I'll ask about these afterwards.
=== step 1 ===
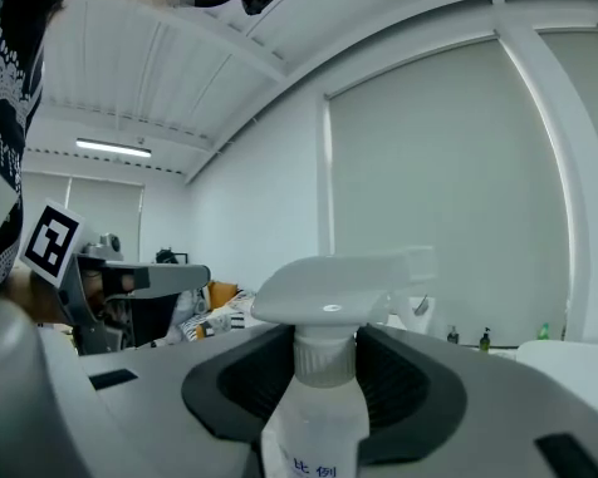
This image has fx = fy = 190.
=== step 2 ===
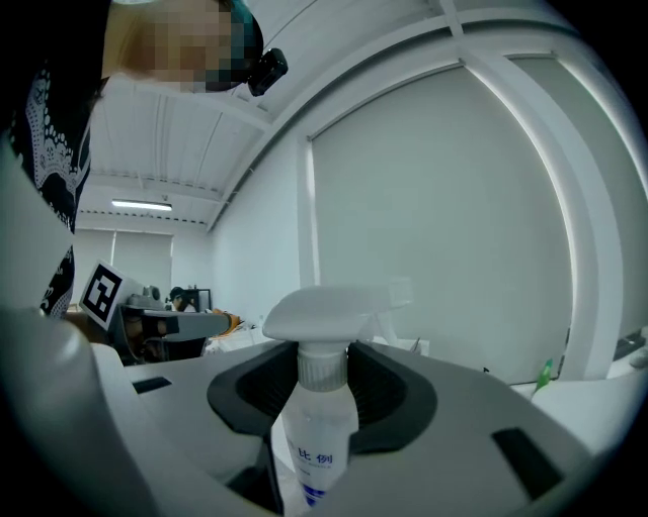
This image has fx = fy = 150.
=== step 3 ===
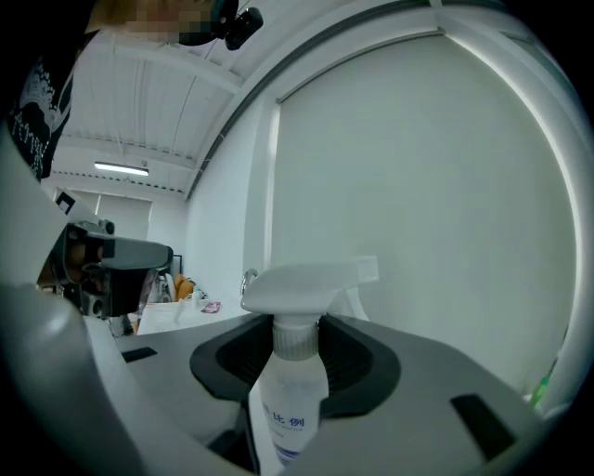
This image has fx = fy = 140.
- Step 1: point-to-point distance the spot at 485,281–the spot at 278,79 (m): 2.27
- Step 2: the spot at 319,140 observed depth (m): 1.28
